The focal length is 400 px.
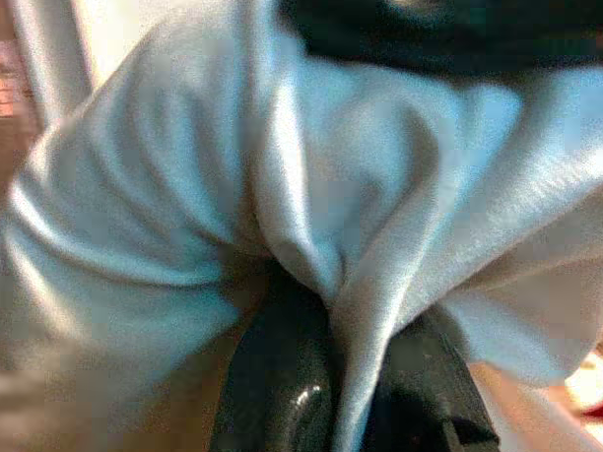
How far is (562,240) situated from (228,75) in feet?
0.198

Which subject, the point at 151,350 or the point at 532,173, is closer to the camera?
the point at 532,173

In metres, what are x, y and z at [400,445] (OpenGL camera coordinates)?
(0.014, -0.031, -0.056)

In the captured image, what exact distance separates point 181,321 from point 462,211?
6.4cm

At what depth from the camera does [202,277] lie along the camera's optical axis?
0.279ft

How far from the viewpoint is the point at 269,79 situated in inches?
2.54

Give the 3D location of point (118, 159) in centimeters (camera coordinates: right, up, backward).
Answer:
(-3.5, 1.3, -7.7)

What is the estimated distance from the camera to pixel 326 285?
6.5 cm

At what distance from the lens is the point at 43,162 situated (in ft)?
0.290

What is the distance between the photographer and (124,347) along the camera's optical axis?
0.090 meters

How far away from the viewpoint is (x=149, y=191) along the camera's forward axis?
76 millimetres

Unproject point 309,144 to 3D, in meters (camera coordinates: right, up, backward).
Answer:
(0.001, 0.013, -0.064)

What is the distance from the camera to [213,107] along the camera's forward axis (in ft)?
0.224

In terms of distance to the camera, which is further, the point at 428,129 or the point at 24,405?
the point at 24,405

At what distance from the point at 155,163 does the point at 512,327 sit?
0.079 meters

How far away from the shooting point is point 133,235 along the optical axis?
82 millimetres

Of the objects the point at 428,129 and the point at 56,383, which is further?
the point at 56,383

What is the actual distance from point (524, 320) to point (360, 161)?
52 millimetres

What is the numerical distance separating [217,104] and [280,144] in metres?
0.014

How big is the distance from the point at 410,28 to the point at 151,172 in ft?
0.167

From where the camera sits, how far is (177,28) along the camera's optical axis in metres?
0.073
